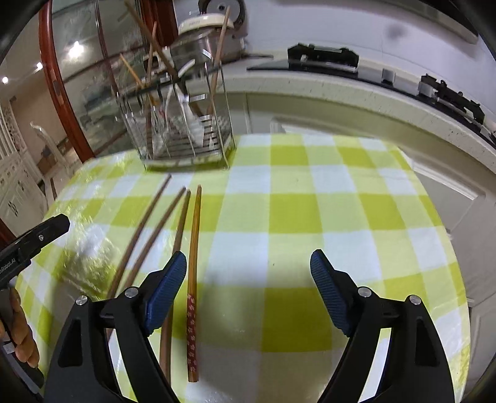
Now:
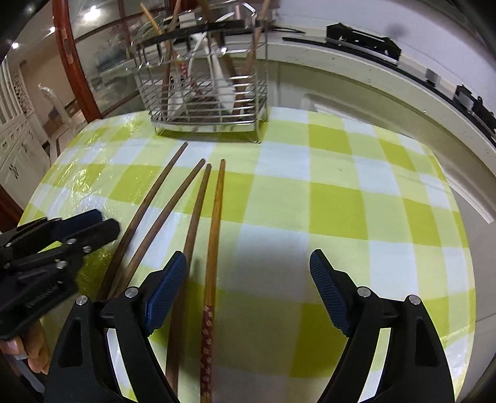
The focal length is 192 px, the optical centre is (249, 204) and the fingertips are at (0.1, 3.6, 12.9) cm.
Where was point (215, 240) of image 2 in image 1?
[195, 246]
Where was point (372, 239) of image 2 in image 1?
[327, 231]
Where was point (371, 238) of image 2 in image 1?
[326, 231]
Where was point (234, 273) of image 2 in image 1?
[210, 270]
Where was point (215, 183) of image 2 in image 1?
[194, 204]
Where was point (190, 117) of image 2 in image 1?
[170, 153]
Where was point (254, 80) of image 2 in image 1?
[215, 118]
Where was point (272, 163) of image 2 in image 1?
[239, 183]
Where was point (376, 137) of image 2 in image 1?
[334, 146]
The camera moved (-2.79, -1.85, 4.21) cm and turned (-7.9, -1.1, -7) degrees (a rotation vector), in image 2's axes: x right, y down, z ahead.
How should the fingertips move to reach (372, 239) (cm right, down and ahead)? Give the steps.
Match in image 1: (327, 231)
Lens distortion: too large to triangulate
Depth ~ 14.2 cm
Right of the camera ~ 10.9 cm
Down from the camera ~ 3.0 cm
Offset = (right, down, depth) - fingertips = (10.9, 3.0, 14.2) - (0.1, 3.6, 12.9) = (10.8, -0.6, 1.3) cm
Would the fingertips close on that exact spot? no
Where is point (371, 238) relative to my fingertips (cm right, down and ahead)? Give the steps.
Match in image 1: (326, 231)
Lens distortion: too large to triangulate
Depth ~ 14.3 cm
Right of the camera ~ 10.8 cm
Down from the camera ~ 3.0 cm
Offset = (right, down, depth) - fingertips = (10.8, 3.0, 14.3) - (0.1, 3.6, 12.9) = (10.7, -0.6, 1.4) cm
Would the fingertips close on that exact spot? no
